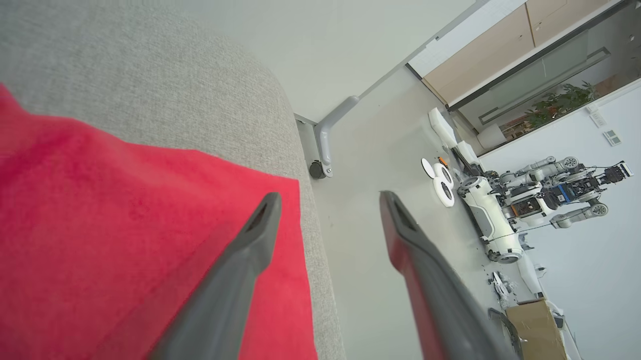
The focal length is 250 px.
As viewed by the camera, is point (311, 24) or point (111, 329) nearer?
point (111, 329)

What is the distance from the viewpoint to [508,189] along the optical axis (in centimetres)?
197.9

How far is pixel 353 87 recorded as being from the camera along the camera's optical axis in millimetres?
740

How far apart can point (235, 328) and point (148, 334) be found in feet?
0.189

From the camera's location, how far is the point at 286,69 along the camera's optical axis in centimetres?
63.7

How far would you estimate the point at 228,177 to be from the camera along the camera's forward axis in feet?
0.467

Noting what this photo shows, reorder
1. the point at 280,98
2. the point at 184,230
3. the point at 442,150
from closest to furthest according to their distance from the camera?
the point at 184,230 → the point at 280,98 → the point at 442,150

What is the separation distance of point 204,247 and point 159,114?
9.7 cm

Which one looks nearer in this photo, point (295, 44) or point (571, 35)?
point (295, 44)

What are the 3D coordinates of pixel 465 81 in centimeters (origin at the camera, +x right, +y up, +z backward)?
(192.3, 128.7, -320.3)

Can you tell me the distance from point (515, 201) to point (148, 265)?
2.517m

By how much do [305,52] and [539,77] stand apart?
13.270ft

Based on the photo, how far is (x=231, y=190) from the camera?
0.458 ft

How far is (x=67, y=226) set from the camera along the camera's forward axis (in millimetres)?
84

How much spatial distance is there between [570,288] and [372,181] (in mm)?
2485

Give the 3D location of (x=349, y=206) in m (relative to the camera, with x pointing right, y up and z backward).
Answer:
(0.125, -0.111, -1.022)

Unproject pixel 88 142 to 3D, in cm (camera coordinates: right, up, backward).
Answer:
(-9.2, 1.5, -9.6)

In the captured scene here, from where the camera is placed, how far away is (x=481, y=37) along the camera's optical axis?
2700mm

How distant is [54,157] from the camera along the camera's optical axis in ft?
0.286

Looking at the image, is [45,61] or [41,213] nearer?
[41,213]

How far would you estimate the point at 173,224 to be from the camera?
0.356 feet

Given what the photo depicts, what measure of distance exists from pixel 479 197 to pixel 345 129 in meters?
1.406

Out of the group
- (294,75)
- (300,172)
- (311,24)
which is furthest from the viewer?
(294,75)
